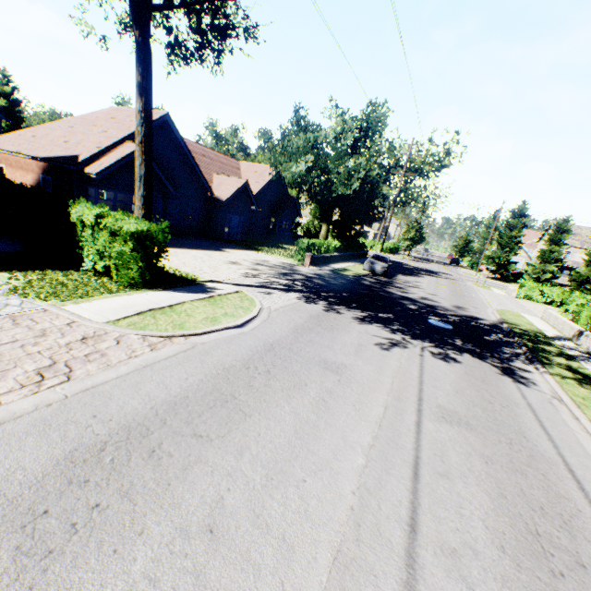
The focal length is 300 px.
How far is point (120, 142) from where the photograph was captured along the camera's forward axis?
16.7 meters

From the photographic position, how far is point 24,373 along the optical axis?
484 centimetres

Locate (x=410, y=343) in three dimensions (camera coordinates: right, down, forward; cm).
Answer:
(402, 166, 1034)

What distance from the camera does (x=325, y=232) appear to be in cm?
3050

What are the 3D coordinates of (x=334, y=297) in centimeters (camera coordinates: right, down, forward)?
(189, 11, 1423)

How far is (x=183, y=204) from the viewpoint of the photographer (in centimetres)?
2236

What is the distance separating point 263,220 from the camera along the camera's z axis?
3266cm

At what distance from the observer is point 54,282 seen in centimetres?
868

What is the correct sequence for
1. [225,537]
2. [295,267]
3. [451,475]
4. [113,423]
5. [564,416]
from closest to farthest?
1. [225,537]
2. [113,423]
3. [451,475]
4. [564,416]
5. [295,267]

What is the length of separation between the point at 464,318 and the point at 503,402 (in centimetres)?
953

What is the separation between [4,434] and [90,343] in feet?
8.15

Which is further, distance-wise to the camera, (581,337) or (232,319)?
(581,337)

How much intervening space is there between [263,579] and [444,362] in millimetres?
8152

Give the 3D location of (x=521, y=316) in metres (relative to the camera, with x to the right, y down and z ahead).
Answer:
(15.19, 1.40, 19.88)

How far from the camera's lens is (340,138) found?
28.7 m

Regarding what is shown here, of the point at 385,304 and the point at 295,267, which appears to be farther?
the point at 295,267

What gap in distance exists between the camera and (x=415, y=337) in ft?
36.2

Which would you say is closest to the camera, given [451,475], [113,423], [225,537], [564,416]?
[225,537]

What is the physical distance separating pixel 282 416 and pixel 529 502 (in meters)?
3.99

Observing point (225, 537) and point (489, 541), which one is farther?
point (489, 541)

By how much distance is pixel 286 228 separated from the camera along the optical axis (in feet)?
125

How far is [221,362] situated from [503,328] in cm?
1581

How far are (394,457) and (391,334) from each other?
635 centimetres
